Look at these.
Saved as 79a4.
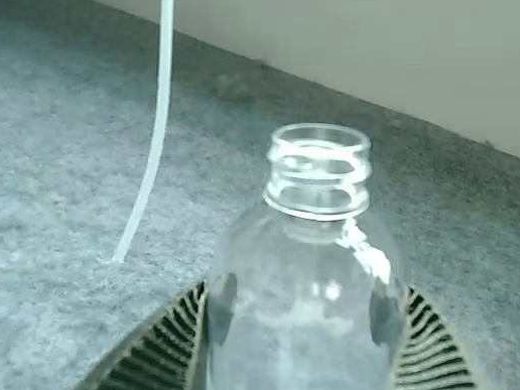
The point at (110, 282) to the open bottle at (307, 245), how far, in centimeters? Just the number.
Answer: 18.6
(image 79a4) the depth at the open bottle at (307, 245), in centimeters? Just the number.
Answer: 9.8
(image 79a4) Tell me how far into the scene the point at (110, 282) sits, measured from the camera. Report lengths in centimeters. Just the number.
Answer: 25.5
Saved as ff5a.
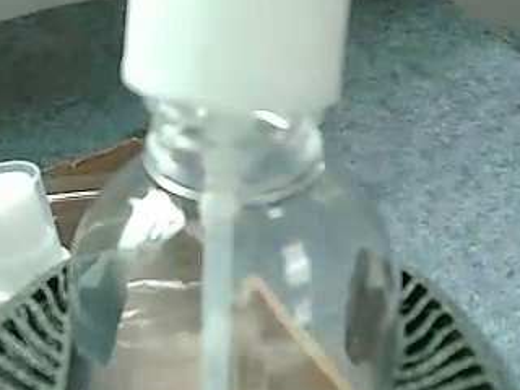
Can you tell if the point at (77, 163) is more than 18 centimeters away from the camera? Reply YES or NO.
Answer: YES
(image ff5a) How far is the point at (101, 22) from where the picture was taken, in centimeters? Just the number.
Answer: 45.3
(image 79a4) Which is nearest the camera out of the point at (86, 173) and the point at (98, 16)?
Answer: point at (86, 173)
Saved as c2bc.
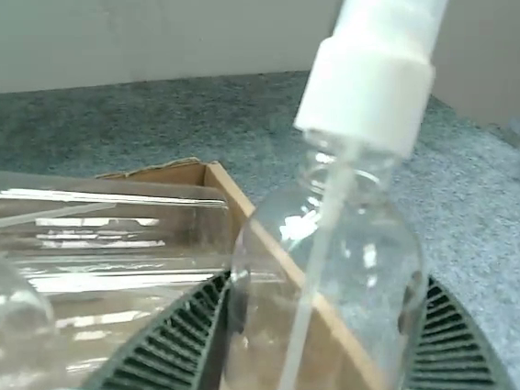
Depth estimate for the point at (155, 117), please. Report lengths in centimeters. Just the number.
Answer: 30.3
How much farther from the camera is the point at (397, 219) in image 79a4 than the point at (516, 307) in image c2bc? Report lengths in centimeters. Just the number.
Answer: 13.4
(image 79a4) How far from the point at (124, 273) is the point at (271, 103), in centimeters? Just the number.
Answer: 24.1
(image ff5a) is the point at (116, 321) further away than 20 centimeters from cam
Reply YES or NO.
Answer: NO
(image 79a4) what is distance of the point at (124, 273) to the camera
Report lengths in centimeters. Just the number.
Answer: 26.1
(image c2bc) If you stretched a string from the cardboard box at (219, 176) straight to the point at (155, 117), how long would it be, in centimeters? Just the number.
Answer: 14.1
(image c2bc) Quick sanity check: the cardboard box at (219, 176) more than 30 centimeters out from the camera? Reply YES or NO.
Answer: NO
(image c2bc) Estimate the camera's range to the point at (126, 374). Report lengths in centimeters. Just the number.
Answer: 8.4
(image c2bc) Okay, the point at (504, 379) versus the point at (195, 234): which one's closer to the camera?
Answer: point at (504, 379)
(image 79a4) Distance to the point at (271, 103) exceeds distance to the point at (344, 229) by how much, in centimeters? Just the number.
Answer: 34.4
